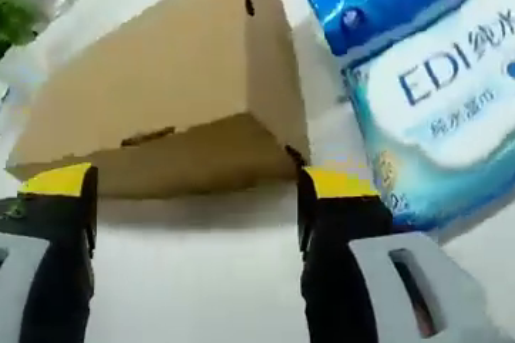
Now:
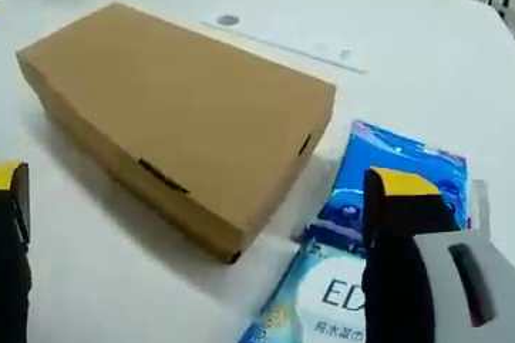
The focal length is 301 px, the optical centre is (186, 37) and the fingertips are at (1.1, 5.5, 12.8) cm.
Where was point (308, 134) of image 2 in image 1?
out of view
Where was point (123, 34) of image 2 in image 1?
[69, 80]
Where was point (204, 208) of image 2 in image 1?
[198, 127]
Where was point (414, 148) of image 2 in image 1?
out of view
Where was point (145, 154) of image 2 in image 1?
[125, 135]
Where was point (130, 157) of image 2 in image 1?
[117, 150]
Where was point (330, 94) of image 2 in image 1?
out of view
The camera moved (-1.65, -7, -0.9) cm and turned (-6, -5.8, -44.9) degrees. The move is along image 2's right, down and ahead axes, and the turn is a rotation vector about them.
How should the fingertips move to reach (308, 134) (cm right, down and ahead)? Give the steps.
In image 1: out of view, so can't triangulate
Estimated depth ≈ 19.1 cm
Right of the camera ≈ 8.5 cm
Down from the camera ≈ 6.8 cm
From the fingertips = (right, down, depth) - fingertips = (8.5, 6.8, 19.1) - (1.1, 5.5, 12.8) = (7.4, 1.3, 6.3) cm
Between the fingers? no
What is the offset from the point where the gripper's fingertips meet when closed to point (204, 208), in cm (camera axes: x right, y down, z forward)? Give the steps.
In image 1: (198, 127)
Lens distortion: too large to triangulate
Estimated depth ≈ 15.0 cm
Right of the camera ≈ 1.0 cm
Down from the camera ≈ 9.7 cm
From the fingertips = (right, down, depth) - fingertips = (1.0, 9.7, 15.0) - (1.1, 5.5, 12.8) = (-0.1, 4.2, 2.2) cm
Between the fingers? no
